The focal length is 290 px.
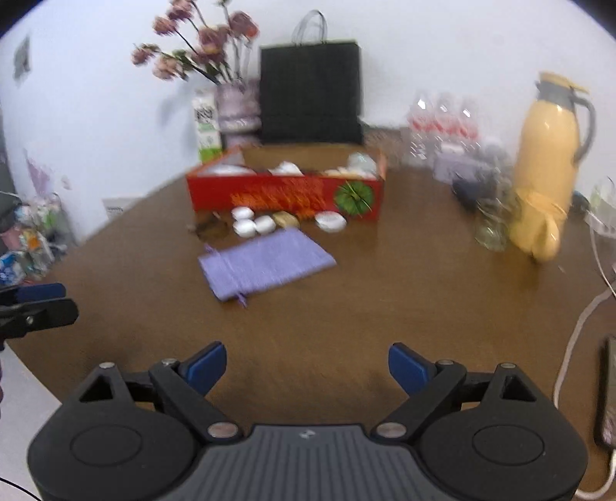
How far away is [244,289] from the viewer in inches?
11.68

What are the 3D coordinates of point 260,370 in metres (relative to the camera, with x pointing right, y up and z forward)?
(-0.040, -0.076, 0.228)

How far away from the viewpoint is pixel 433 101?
0.58 metres

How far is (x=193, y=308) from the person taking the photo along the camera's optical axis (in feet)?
0.94

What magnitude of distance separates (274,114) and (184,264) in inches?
19.46

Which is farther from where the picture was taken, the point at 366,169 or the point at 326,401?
the point at 366,169

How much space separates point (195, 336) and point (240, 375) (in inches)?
2.64

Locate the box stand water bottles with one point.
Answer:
(439, 123)

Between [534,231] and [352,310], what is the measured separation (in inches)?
12.48

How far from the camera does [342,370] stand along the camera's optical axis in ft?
0.74

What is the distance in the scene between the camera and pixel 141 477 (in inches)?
1.43

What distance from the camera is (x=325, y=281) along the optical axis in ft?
1.04

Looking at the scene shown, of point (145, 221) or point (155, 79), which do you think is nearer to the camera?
point (145, 221)

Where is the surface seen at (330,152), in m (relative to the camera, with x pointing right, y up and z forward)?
(0.048, 0.272, 0.581)

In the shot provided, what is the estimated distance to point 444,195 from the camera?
52.7cm

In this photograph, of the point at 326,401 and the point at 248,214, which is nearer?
the point at 326,401

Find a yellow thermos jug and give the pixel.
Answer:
(551,162)

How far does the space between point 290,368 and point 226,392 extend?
0.06 m

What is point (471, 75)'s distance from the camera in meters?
0.51
